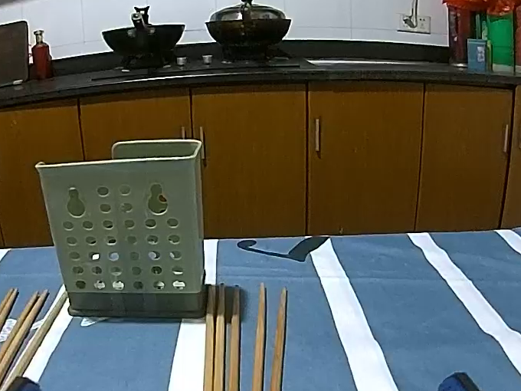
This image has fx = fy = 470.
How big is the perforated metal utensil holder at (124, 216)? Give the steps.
True size ≈ 15.7 cm
Opposite edges: (118, 143), (122, 316)
Size in the image = √((122 - 118)² + (316 - 143)²) = 173 px
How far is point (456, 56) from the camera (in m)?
1.84
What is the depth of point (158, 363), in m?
0.35
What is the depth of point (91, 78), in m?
1.61
